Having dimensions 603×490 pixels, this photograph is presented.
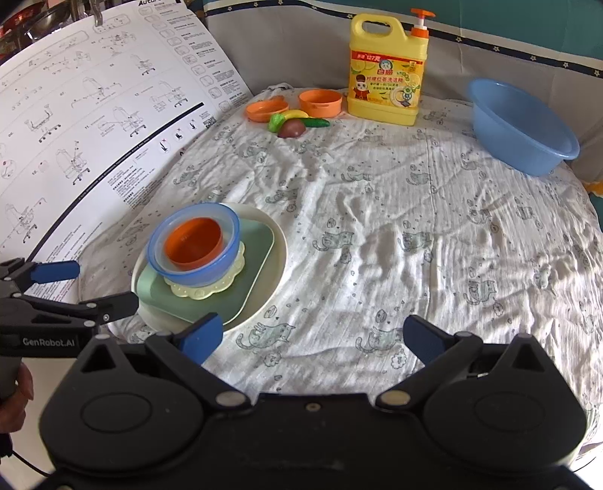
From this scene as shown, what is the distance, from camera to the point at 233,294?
0.271 m

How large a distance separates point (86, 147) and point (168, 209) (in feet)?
0.772

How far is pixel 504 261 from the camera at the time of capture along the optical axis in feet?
0.976

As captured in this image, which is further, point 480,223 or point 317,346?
point 480,223

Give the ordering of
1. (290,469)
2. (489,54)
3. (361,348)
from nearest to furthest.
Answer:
1. (290,469)
2. (361,348)
3. (489,54)

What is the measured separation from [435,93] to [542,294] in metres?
0.526

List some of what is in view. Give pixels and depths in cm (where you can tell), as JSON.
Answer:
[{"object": "large instruction sheet", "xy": [94, 124], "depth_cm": 38.0}, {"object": "blue basin", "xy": [522, 130]}, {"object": "yellow detergent jug", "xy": [388, 68], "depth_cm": 43.5}, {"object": "small orange plate", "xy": [264, 110], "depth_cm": 56.4}, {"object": "cloth-covered table", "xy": [415, 211], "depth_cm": 36.0}]

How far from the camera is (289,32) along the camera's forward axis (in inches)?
22.59

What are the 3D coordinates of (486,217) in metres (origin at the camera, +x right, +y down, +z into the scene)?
(0.254, -0.046, 0.351)

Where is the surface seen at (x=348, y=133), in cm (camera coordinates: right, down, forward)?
(6.7, -21.5, 48.9)

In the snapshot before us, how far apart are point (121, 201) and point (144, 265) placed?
0.695ft

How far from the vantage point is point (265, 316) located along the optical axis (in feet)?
0.879

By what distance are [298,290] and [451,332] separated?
16.4 cm

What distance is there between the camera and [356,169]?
0.423m

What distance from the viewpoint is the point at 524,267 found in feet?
0.947

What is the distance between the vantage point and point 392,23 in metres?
0.377

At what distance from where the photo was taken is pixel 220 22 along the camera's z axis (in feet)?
1.953

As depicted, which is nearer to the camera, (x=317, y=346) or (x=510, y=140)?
(x=317, y=346)
